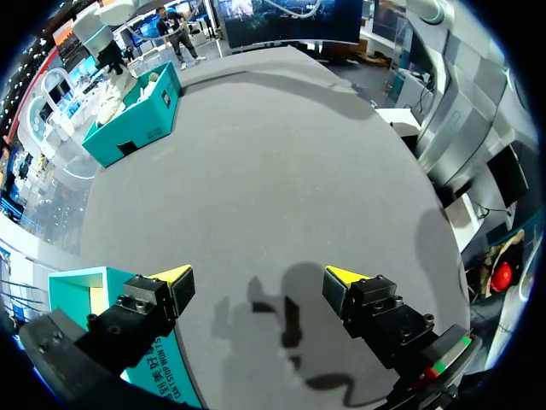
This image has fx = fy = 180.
What's the depth to the surface at x=330, y=72?
Answer: 21.5 inches
Depth reading at the surface at x=285, y=348?
Answer: 8.3 inches
How far into the scene is the surface at x=287, y=114, counting from the camera?
Answer: 16.8 inches
How much distance separates the camera from the surface at x=217, y=317?
Answer: 9.5 inches
Determine whether the surface at x=391, y=189 or the surface at x=187, y=142 is closer to the camera.
Answer: The surface at x=391, y=189
